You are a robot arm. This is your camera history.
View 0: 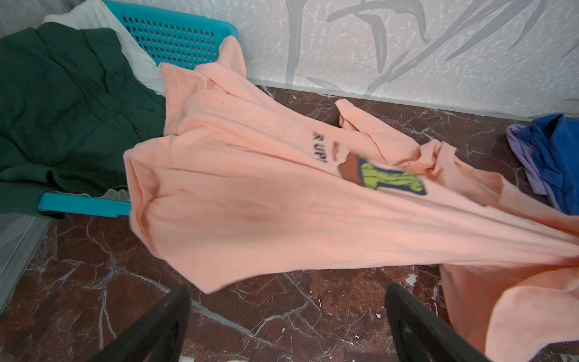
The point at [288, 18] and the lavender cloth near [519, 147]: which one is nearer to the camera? Pretty sure it's the point at [288, 18].
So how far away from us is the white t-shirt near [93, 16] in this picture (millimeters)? About 346mm from the camera.
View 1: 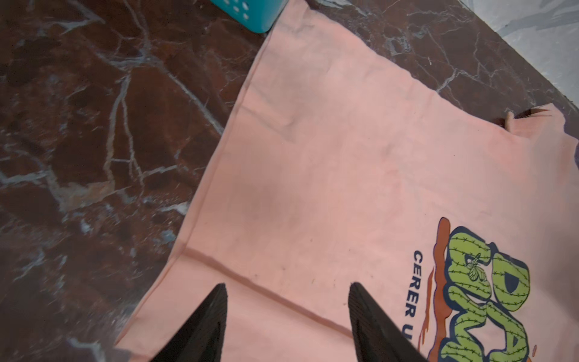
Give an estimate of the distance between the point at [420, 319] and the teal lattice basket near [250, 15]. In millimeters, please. Somewhere around 339mm.
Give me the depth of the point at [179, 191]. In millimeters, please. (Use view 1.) Close to 174mm.
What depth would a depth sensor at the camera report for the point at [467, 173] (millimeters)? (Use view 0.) Depth: 380mm.
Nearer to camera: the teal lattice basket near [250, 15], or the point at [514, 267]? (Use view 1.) the teal lattice basket near [250, 15]
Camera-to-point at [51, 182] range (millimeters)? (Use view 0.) Close to 231mm.
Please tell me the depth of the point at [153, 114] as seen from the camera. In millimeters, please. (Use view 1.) Looks like 178mm.
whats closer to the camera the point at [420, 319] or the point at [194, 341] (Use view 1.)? Pretty sure it's the point at [194, 341].
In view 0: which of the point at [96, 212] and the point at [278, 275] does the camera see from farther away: That would be the point at [278, 275].
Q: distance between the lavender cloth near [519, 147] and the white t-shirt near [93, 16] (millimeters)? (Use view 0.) It comes to 889mm.
